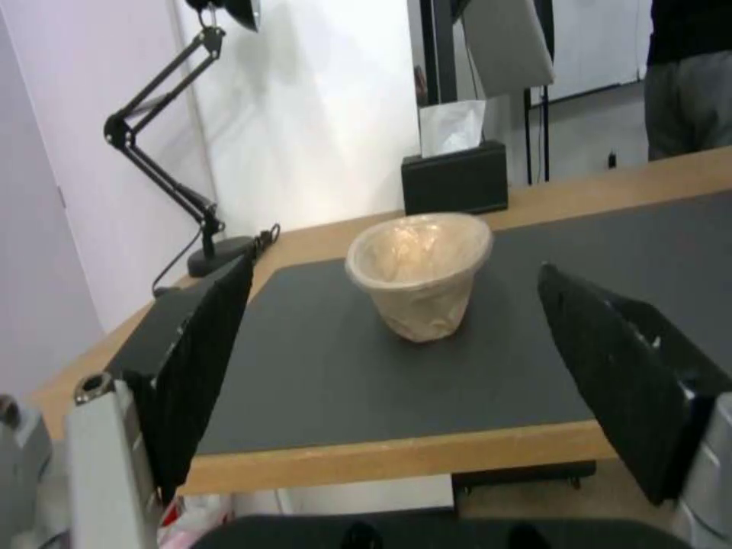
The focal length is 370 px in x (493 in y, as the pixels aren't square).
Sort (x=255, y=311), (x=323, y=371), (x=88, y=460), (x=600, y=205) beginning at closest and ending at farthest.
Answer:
(x=88, y=460) → (x=323, y=371) → (x=255, y=311) → (x=600, y=205)

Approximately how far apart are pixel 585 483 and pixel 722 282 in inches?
40.23

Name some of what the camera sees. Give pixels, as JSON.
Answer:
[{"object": "bowl", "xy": [420, 271]}]

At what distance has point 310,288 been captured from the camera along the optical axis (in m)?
0.571

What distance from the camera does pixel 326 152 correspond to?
0.885 m

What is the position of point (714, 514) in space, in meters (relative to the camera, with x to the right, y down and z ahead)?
(0.066, 0.034, 0.069)

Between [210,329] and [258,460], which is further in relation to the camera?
[258,460]

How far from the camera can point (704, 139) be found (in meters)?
0.976

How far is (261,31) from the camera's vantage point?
0.841m

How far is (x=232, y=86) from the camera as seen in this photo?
34.47 inches

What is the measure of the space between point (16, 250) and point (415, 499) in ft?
3.637

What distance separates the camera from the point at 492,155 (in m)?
0.691

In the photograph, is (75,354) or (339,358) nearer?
(339,358)

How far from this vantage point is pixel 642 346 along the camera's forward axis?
0.264 ft

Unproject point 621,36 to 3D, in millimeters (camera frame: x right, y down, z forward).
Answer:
(1749, -1226, 2502)

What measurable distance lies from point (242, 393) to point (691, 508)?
365 millimetres

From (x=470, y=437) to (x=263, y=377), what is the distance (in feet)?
0.735

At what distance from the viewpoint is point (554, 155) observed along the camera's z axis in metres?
2.816
